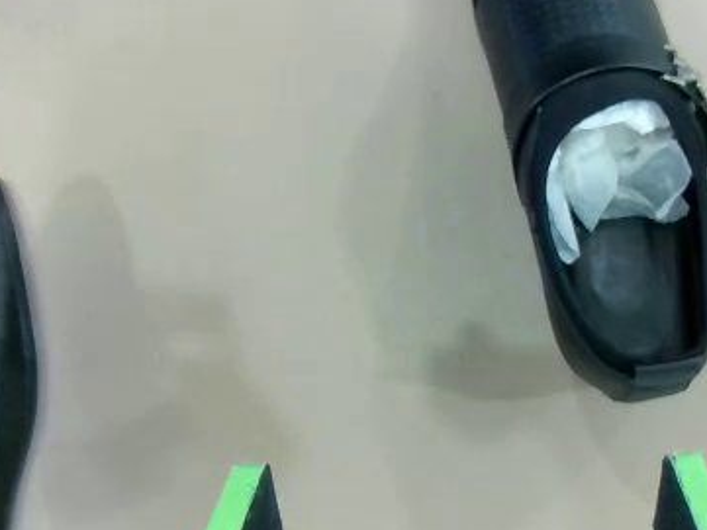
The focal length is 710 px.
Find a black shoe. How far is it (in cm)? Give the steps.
Position in the image: (572, 38)
Endpoints: (508, 139), (700, 91)
Size in the image = sqrt((700 - 508)**2 + (139 - 91)**2) = 198 px
Physical size ~ 7.8 cm
Distance = focal length * physical size / size in the image = 710 * 7.8 / 198 = 28.0 cm
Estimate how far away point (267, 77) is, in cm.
35.4
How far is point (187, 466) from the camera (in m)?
0.36
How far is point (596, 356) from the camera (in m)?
0.26
